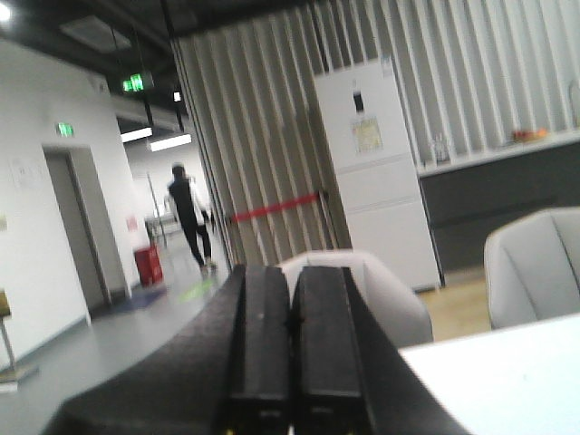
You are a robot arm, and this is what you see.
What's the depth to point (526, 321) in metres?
That's 1.024 metres.

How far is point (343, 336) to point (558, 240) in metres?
approx 1.229 metres

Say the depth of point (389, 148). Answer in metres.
It's 3.388 metres away.

